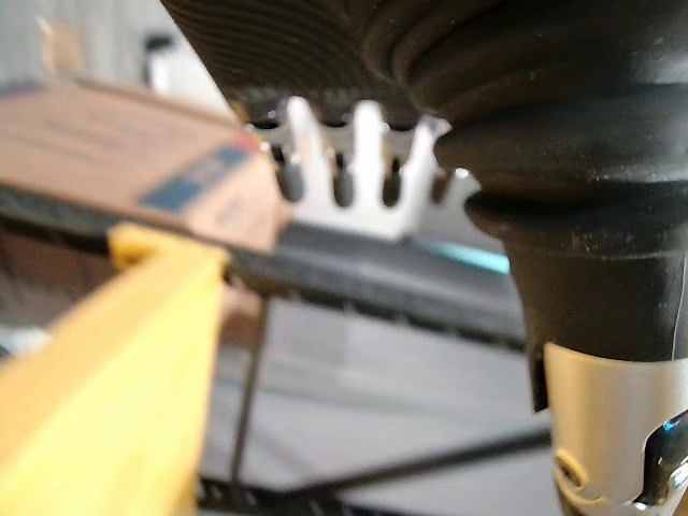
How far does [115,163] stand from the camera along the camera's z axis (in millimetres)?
546

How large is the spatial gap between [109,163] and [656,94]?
688mm

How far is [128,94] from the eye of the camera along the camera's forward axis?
856mm

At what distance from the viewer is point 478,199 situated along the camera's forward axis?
0.07 meters

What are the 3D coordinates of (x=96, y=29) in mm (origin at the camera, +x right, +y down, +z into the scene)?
(-700, -643, 861)

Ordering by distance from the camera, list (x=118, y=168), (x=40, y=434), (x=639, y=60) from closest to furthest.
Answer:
1. (x=639, y=60)
2. (x=40, y=434)
3. (x=118, y=168)

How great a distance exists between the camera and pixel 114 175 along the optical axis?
1.700ft

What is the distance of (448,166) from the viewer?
0.239 ft

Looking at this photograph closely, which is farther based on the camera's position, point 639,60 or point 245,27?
point 245,27

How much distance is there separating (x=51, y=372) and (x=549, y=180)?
23.6 centimetres

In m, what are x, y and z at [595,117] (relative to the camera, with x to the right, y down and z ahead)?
(0.035, -0.022, 0.047)

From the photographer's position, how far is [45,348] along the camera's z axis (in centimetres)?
18.0

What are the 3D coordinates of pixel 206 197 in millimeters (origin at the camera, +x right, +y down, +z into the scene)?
(-254, -122, 554)

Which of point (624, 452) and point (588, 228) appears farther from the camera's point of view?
point (624, 452)

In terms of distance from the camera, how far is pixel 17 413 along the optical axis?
0.488ft

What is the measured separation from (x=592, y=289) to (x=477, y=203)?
0.091ft

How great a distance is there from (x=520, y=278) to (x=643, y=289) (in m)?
0.02

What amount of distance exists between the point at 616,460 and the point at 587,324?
0.04 m

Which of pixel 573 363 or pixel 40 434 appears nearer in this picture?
pixel 573 363

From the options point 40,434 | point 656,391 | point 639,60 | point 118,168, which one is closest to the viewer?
point 639,60

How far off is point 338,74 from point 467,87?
3.4 centimetres

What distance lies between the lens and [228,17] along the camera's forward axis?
6.7 centimetres

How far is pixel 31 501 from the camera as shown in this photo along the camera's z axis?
138 mm
